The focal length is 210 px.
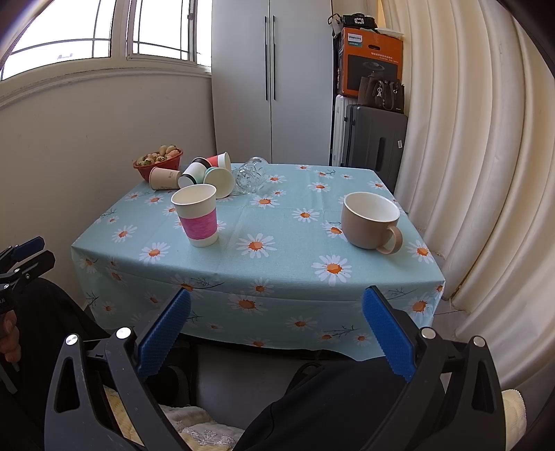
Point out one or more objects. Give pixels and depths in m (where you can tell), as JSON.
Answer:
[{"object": "pink-banded paper cup", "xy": [198, 215], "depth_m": 0.307}, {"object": "clear glass", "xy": [250, 175]}, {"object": "beige mug", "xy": [371, 222], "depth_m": 0.291}]

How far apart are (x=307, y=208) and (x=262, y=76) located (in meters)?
1.497

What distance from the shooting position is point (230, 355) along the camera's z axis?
559mm

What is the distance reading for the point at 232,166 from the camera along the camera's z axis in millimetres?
685

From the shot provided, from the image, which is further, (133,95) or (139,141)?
(139,141)

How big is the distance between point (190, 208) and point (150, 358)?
0.260m

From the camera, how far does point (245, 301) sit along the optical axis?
0.323 m

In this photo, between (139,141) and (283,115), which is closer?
(139,141)

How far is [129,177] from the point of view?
840 millimetres

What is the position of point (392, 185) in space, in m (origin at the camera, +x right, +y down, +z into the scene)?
(0.782, -0.303, 1.248)

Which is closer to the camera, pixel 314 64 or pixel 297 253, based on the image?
pixel 297 253

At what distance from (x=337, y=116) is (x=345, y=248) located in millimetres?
1465

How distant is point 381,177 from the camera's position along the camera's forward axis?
1229 millimetres

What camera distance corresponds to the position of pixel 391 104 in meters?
0.979

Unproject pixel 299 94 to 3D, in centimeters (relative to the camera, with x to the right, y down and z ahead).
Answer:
(19.1, -107.0, 142.8)

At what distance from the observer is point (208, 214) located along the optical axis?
31.9 centimetres

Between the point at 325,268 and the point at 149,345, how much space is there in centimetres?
27.1

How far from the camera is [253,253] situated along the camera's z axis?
1.101 feet
